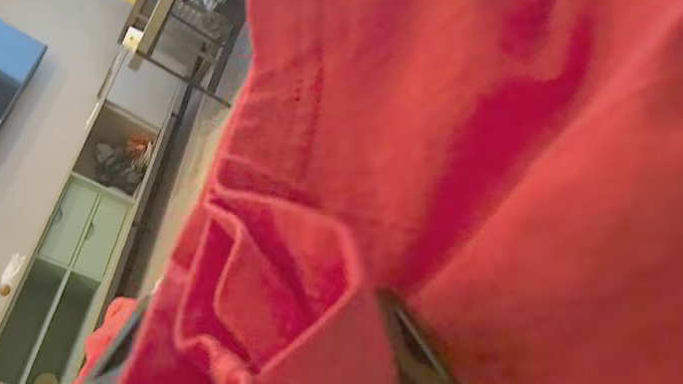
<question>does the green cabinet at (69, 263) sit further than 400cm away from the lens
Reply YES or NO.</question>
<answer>NO</answer>
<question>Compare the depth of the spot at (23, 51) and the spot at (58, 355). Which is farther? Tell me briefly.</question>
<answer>Looks like the spot at (23, 51).</answer>
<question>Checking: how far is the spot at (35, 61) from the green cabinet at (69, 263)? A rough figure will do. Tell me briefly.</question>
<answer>It's about 134cm.</answer>
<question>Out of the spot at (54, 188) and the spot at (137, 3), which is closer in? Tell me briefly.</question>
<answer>The spot at (54, 188) is in front.</answer>
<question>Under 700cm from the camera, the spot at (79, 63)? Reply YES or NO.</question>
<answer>YES</answer>
